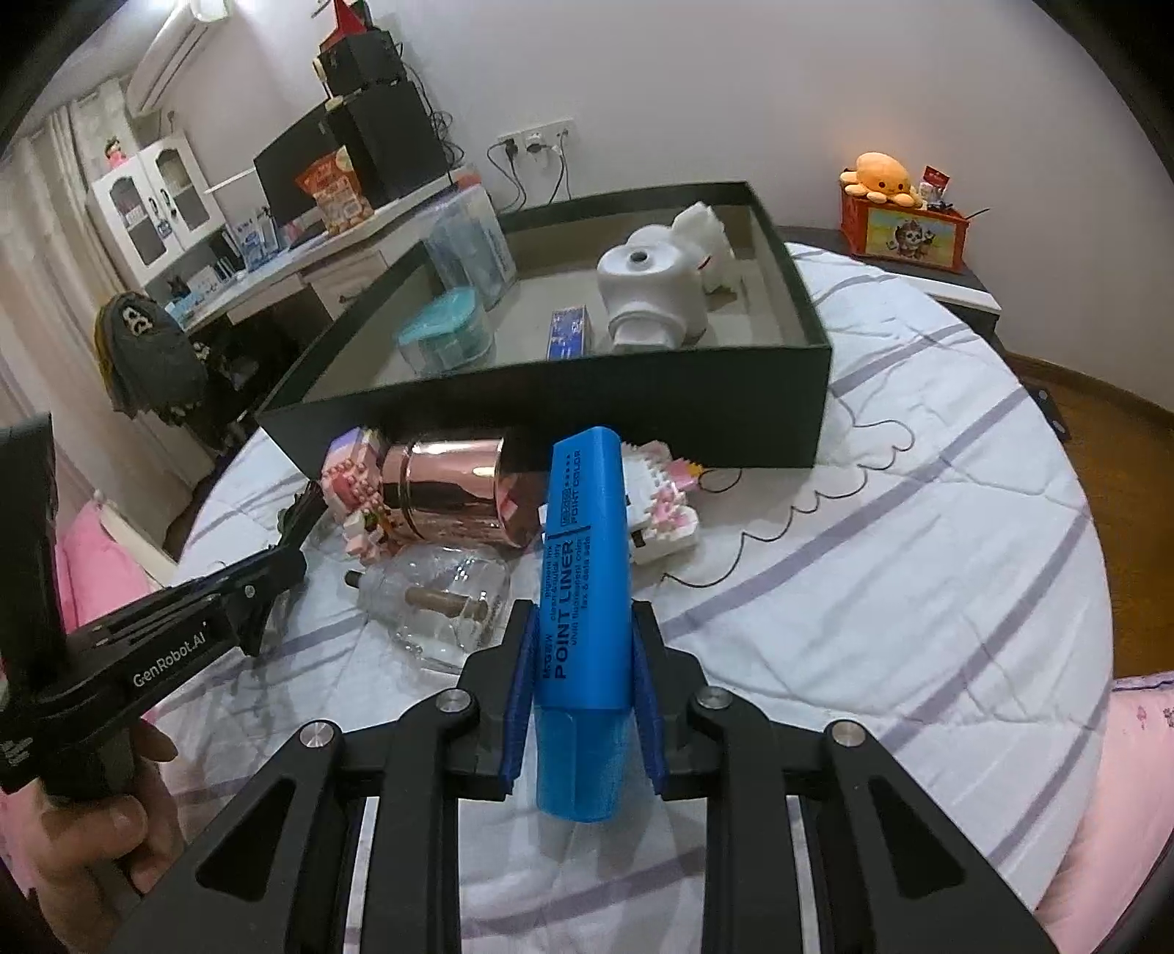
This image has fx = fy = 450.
Planning a pinch grasp on the blue highlighter: how wide is it? Answer in cm.
Answer:
Approximately 2.2 centimeters
